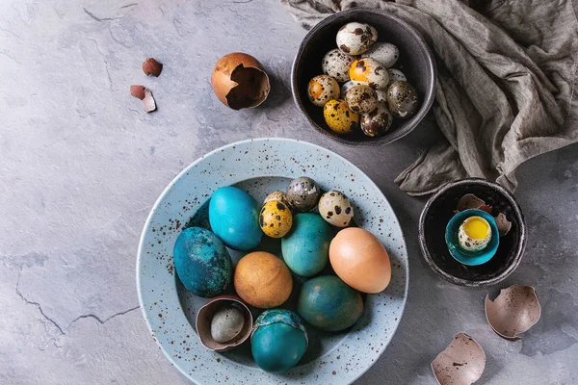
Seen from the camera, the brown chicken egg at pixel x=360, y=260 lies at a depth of 63.2 cm.
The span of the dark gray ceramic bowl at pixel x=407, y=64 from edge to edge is 11.4 cm.
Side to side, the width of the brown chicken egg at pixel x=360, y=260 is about 4.1 cm.
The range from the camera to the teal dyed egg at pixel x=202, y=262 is 64.6 cm.
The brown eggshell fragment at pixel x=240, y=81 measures 4.6 cm across.
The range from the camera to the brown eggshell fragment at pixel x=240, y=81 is 71.1 cm.
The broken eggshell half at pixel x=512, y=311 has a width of 4.5 cm.
